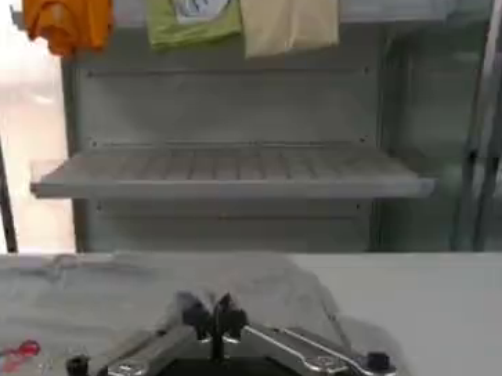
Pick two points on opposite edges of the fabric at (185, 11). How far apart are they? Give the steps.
Physical span ≈ 18.5 cm
Edge pixels: (146, 14), (239, 7)
Span in the image = √((239 − 146)² + (14 − 7)²) = 93 px
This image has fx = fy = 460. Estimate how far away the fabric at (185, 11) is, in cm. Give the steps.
Depth = focal length × physical span ÷ span in the image = 460 × 18.5 ÷ 93 = 91.5 cm
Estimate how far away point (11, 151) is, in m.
1.640
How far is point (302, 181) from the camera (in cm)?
100.7
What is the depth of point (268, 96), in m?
1.311
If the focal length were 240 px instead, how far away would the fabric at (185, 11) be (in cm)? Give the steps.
Depth = focal length × physical span ÷ span in the image = 240 × 18.5 ÷ 93 = 47.7 cm
